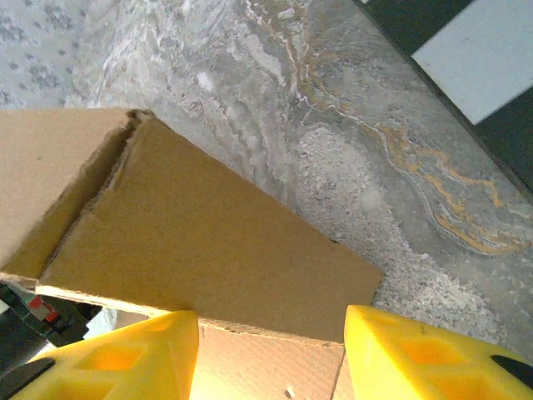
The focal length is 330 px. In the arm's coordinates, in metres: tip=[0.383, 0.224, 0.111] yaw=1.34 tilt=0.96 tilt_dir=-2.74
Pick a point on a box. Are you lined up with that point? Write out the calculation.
Box: pixel (121, 217)
Going straight down, the gripper lands at: (392, 308)
Offset right in the image: about -0.008 m
Offset up in the image: about 0.025 m
Image right, in the arm's axes = (cos(yaw), sin(yaw)) = (cos(1.34), sin(1.34)) = (0.229, 0.973)
Image up, in the arm's axes = (-sin(yaw), cos(yaw)) = (-0.973, 0.229)
Move = offset right * image right + offset up * image up = -0.008 * (0.229, 0.973) + 0.025 * (-0.973, 0.229) = (-0.026, -0.002) m
Target = tip + move = (0.383, 0.224) + (-0.026, -0.002) = (0.357, 0.222) m
Distance to move = sqrt((-0.026)^2 + (-0.002)^2) = 0.026 m
Lined up (within 0.02 m)? 0.026 >= 0.02, so no
